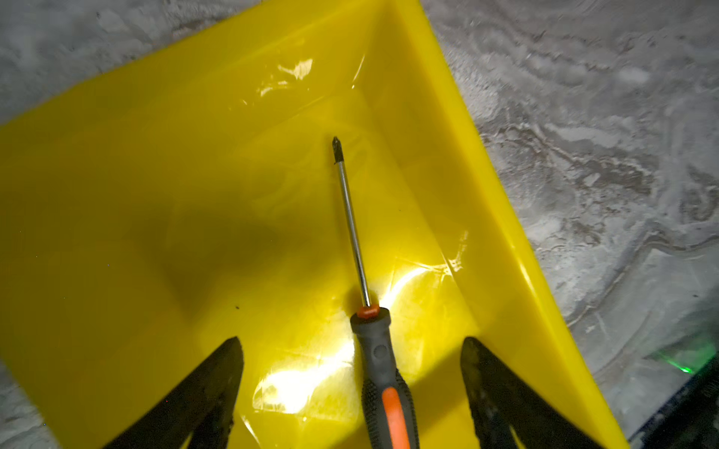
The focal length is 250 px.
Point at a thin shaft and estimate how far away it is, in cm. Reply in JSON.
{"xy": [335, 141], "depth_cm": 15.7}
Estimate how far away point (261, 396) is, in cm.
15.7
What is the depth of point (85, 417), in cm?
8.4
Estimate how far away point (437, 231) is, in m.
0.166
